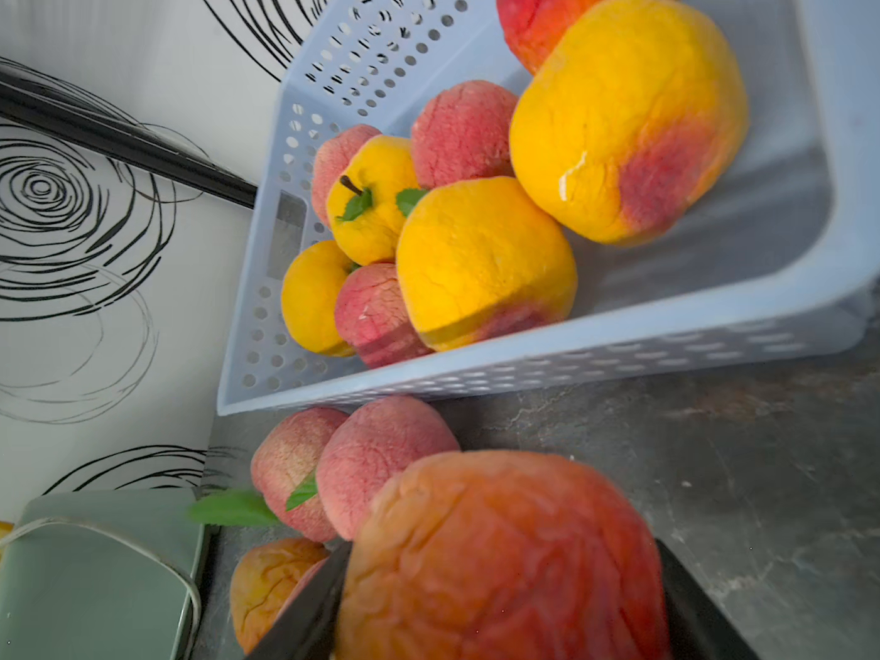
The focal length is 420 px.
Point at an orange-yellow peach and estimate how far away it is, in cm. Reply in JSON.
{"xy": [629, 129], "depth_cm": 11.9}
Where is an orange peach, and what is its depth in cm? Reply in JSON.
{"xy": [503, 595], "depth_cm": 6.3}
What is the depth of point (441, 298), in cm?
14.8
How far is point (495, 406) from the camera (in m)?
0.211
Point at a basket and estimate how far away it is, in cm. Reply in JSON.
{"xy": [850, 178], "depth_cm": 5.6}
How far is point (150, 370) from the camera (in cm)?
62.5
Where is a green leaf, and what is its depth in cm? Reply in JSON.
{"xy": [235, 505], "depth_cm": 23.6}
